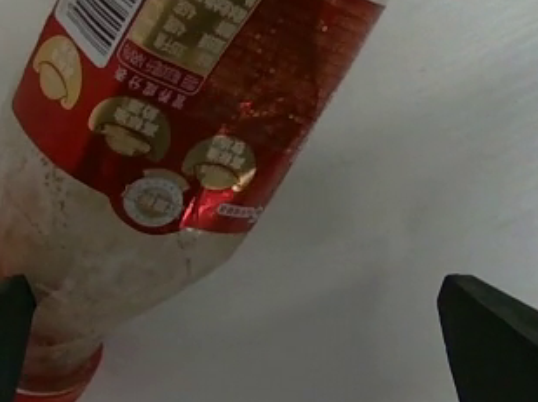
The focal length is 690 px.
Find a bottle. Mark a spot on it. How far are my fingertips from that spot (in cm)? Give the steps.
Where the fingertips would meet: pixel (232, 291), depth ≈ 14.9 cm
Bottle: pixel (216, 13), depth ≈ 11.6 cm
Forward = object depth - fingertip depth = 11.6 - 14.9 = -3.3 cm
Right of the fingertips ≈ -0.2 cm
Down from the fingertips ≈ -5.2 cm
Straight-line distance = sqrt(forward^2 + right^2 + down^2) = sqrt((-3.3)^2 + (-0.2)^2 + (-5.2)^2) = 6.2 cm
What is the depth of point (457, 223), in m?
0.178
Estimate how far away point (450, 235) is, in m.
0.179
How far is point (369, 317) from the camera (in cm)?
19.0
